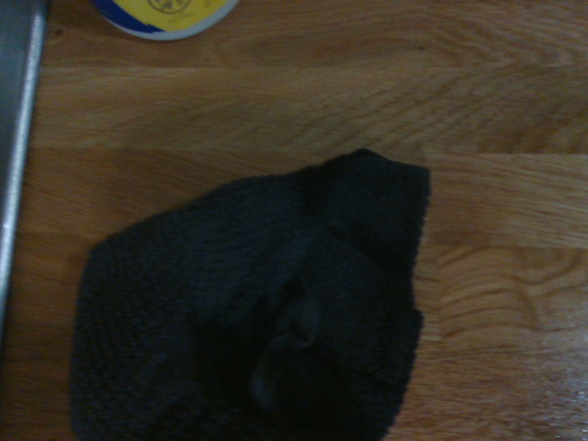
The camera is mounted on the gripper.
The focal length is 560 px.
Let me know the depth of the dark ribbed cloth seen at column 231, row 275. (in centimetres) 24.4 centimetres
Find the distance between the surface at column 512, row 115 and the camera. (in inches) 11.8 inches
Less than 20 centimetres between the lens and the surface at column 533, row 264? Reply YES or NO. NO
